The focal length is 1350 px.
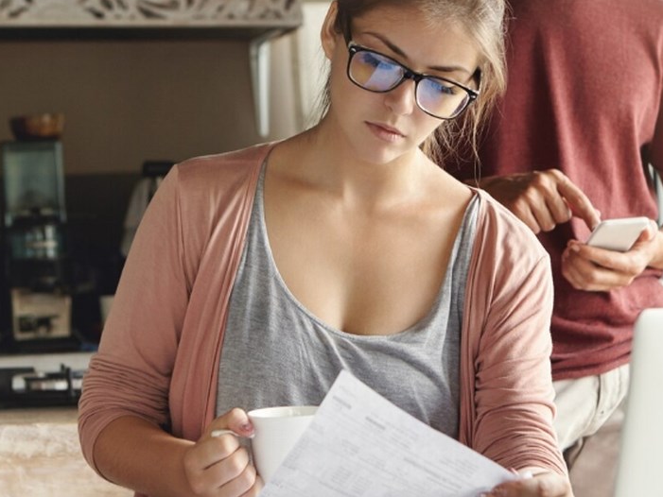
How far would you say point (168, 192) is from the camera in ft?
4.23

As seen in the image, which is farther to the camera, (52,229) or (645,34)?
(52,229)

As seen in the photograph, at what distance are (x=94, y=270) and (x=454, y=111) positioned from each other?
103 inches

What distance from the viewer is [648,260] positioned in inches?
73.9

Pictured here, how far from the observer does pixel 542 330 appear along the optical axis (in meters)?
1.30

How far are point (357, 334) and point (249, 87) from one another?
2.66 m

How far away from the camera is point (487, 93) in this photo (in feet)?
4.48

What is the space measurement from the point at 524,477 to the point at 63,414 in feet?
3.48

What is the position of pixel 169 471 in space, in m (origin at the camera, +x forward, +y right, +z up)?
(1.16, -0.14, -0.19)

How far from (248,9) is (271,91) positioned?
0.46m

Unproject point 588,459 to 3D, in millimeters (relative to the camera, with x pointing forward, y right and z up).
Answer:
(1998, 383, -315)

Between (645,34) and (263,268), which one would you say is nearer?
(263,268)

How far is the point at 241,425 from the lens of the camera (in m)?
1.03

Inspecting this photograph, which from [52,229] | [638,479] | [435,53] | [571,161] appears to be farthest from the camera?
[52,229]

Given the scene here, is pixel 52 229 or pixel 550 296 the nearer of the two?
pixel 550 296

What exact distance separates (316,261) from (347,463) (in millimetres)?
399

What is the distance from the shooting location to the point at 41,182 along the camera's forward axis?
3.57 meters

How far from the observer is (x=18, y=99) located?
3.74 m

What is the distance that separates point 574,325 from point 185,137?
84.0 inches

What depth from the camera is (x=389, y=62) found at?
1.20 metres

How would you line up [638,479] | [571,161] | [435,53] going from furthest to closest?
[571,161] → [435,53] → [638,479]

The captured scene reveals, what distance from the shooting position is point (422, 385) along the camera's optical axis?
4.13 ft

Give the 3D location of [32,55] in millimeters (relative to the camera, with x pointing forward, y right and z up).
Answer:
(3744, -824, 534)
